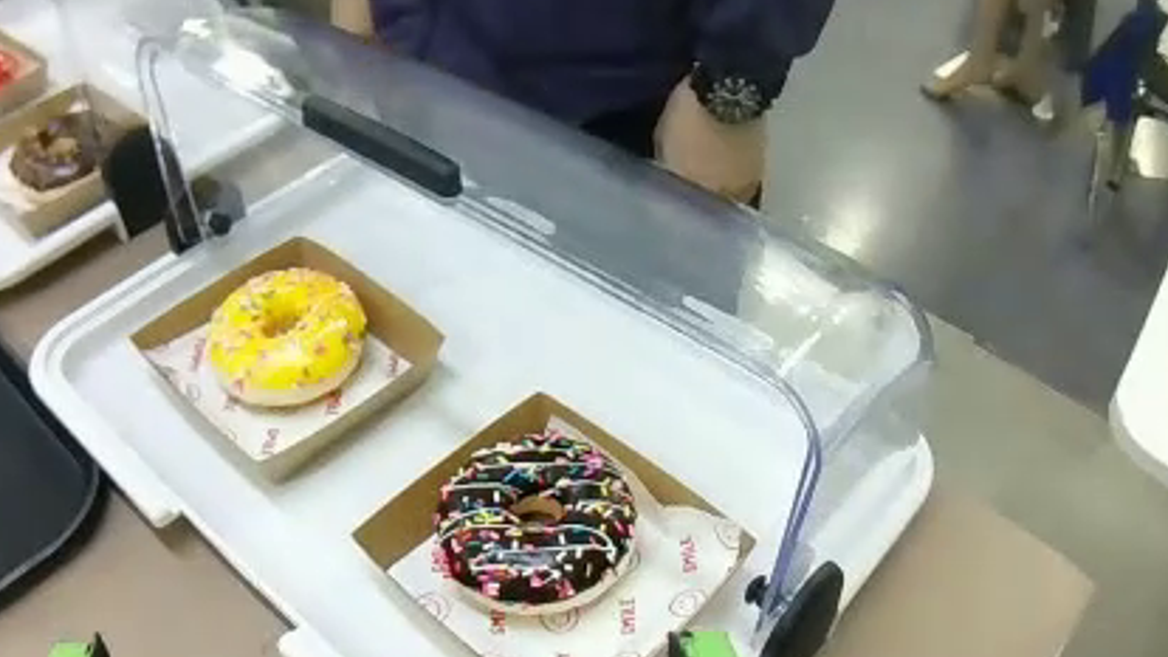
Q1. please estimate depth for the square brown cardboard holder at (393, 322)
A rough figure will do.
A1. approximately 59 centimeters

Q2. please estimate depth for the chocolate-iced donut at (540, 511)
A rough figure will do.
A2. approximately 46 centimeters

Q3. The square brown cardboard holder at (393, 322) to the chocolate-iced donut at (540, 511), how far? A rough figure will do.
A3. approximately 17 centimeters

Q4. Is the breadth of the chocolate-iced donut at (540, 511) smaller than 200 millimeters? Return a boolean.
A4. true

